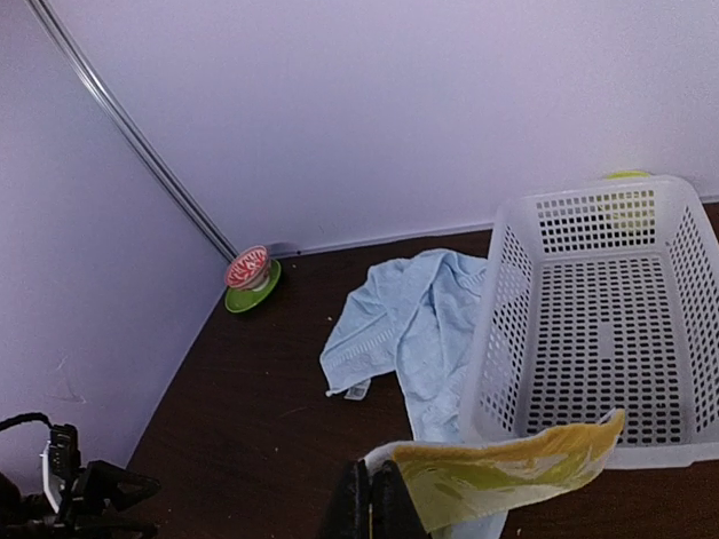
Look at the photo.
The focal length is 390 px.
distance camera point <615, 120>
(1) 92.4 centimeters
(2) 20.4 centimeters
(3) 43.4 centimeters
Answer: 3
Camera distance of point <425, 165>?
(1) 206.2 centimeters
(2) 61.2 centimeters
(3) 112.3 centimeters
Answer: 2
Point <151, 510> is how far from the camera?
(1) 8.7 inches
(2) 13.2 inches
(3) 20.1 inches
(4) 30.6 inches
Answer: 3
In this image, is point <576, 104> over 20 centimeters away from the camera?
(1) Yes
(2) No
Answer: 1
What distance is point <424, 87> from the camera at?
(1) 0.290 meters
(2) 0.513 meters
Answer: 2
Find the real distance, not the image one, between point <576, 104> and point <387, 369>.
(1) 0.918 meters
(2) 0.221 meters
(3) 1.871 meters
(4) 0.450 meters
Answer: 4
